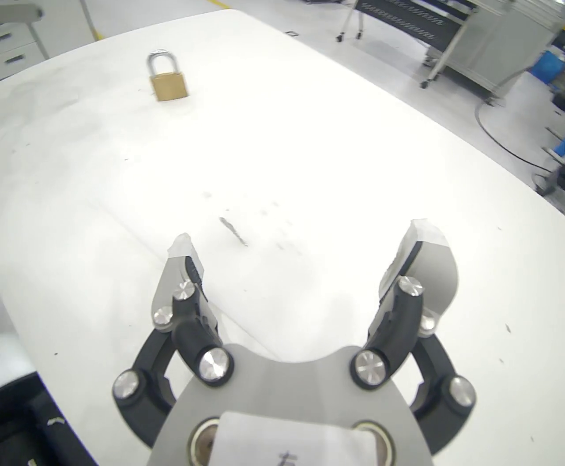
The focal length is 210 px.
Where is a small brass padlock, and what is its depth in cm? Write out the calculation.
Pixel: (169, 86)
Edges: (150, 79), (179, 71)
Apparent size = sqrt((179 - 150)^2 + (79 - 71)^2) = 30 px
Physical size: about 4.0 cm
Distance = focal length * physical size / apparent size = 210 * 4.0 / 30 = 28.0 cm
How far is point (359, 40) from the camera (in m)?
2.521
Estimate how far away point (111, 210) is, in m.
0.206
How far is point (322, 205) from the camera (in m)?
0.244
